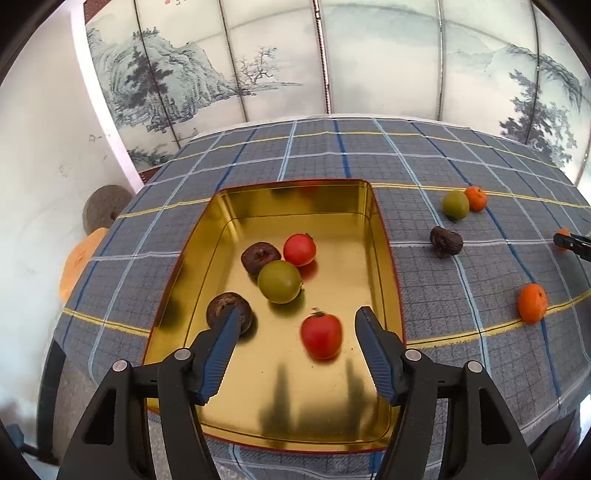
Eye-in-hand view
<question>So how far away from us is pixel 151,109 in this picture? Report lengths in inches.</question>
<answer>Maybe 38.7 in.</answer>
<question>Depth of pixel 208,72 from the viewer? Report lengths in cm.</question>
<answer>Close to 84.9 cm.</answer>
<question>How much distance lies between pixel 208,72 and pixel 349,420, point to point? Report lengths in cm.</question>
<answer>Around 136.5 cm.</answer>
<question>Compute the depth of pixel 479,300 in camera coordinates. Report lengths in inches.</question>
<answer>Somewhere near 6.5 in.</answer>
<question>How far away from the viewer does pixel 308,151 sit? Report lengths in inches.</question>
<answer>Pixel 308,151 sits about 15.5 in away.</answer>
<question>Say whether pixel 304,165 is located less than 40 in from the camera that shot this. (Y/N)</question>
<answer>Y</answer>
